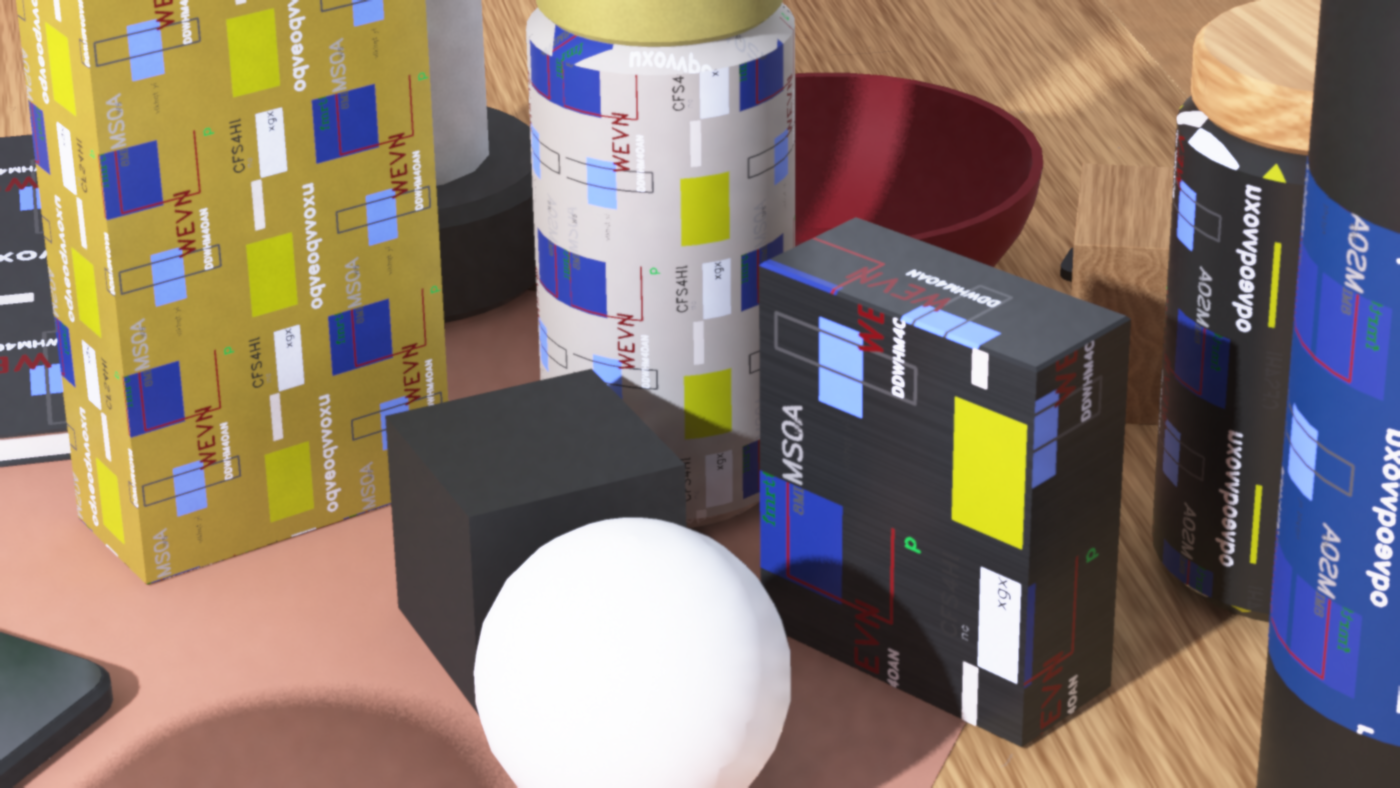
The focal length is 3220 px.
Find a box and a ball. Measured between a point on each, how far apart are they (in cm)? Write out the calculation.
Box: pixel (942, 474), depth ≈ 69.9 cm
Ball: pixel (633, 663), depth ≈ 64.7 cm
Offset in the image plane ≈ 7.5 cm
Depth offset = 69.9 - 64.7 = 5.2 cm
Distance = √(offset in the image plane² + depth offset²) = √(7.5² + 5.2²) = 9.1 cm
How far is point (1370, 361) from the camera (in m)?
0.612
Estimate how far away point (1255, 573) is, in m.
0.747
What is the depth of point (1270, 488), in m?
0.736
